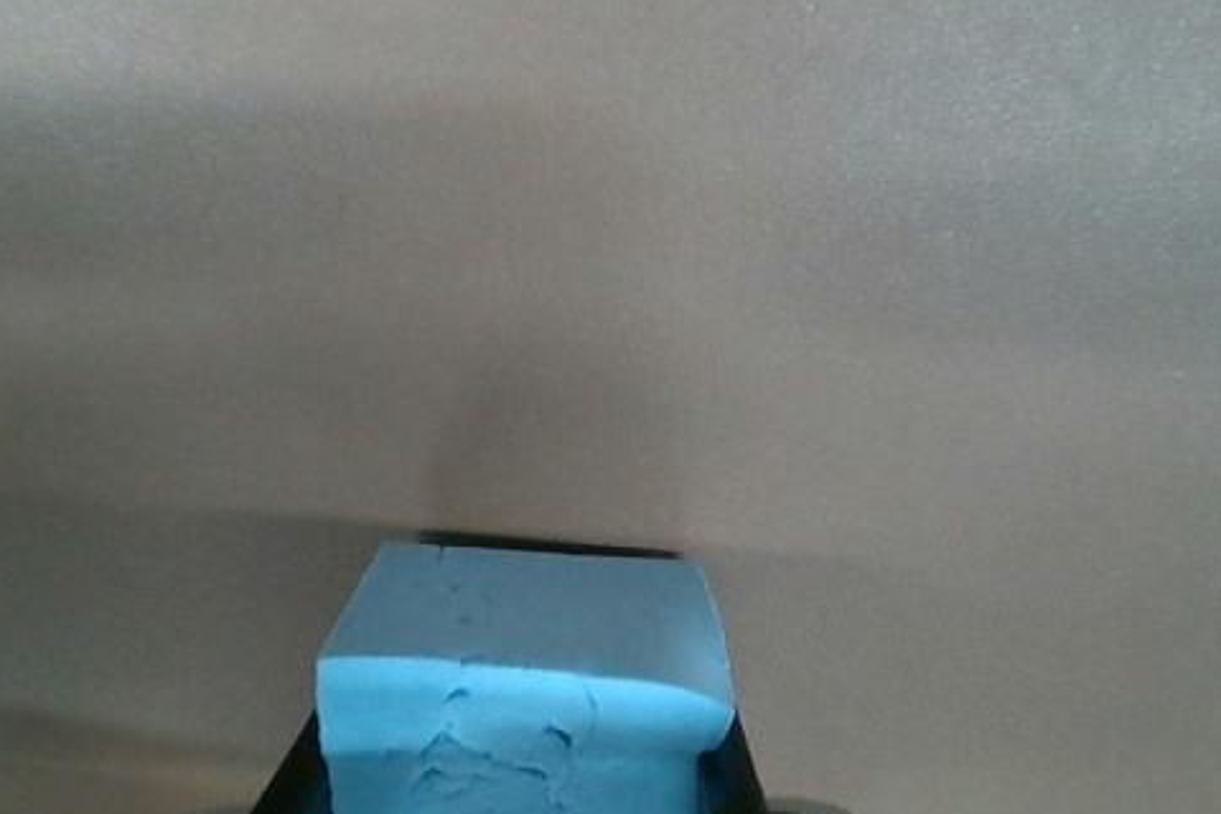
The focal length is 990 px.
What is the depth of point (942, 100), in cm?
17.4
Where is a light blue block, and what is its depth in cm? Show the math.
Location: (522, 703)
Opposite edges: (331, 768), (695, 777)
Apparent size = sqrt((695 - 331)^2 + (777 - 768)^2) = 364 px
True size: about 5.1 cm
Distance from the camera = focal length * true size / apparent size = 990 * 5.1 / 364 = 13.9 cm
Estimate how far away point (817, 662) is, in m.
0.201
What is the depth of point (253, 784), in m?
0.212
